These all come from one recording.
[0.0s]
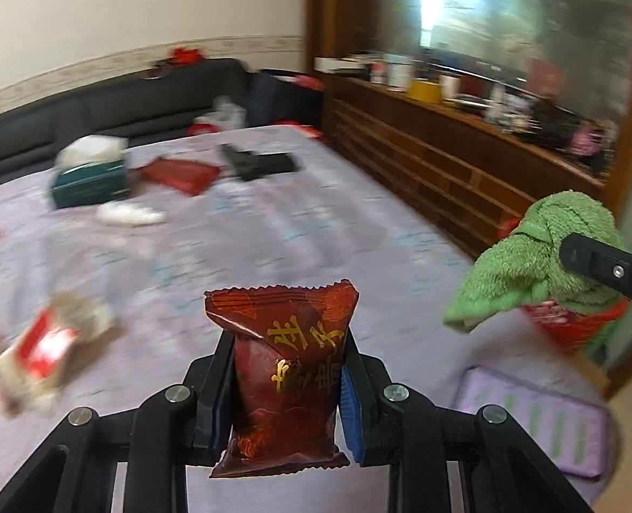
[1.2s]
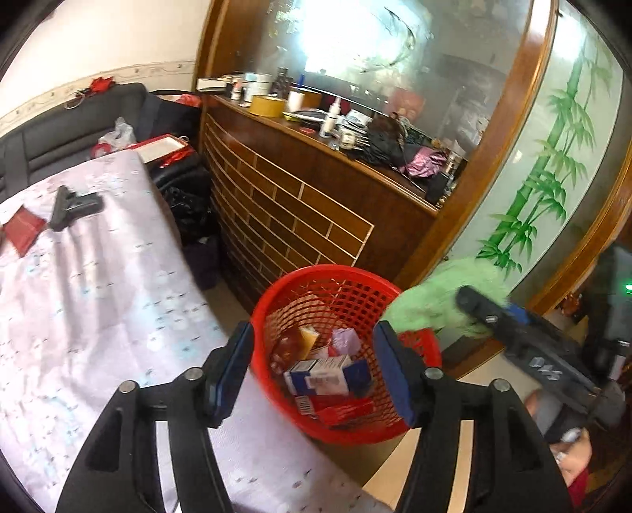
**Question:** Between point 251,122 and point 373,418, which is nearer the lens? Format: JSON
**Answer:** {"answer": "point 373,418"}

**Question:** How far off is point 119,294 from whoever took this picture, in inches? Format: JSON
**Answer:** {"answer_in": 8.6}

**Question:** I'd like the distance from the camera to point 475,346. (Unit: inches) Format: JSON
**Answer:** {"answer_in": 17.3}

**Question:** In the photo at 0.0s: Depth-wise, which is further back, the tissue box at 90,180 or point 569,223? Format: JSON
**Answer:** {"answer": "tissue box at 90,180"}

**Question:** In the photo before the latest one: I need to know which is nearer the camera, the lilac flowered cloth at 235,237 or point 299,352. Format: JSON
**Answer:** {"answer": "point 299,352"}

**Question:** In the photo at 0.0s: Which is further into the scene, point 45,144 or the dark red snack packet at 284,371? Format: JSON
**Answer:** {"answer": "point 45,144"}

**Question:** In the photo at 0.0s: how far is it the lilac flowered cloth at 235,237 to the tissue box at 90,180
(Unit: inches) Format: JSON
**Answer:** {"answer_in": 10.6}

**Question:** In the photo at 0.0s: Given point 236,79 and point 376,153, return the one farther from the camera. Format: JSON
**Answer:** {"answer": "point 236,79"}

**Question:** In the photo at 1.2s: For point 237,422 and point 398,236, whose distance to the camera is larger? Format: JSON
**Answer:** {"answer": "point 398,236"}

